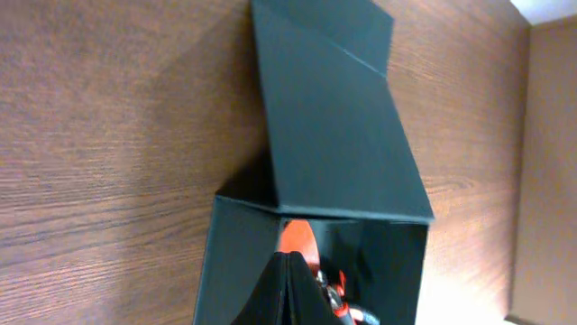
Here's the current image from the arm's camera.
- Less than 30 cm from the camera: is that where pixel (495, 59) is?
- no
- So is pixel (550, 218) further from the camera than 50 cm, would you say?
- yes
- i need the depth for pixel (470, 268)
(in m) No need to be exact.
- 0.60 m
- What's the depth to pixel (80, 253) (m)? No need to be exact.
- 0.18 m
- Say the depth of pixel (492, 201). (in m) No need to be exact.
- 0.67 m
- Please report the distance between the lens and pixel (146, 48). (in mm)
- 191 mm
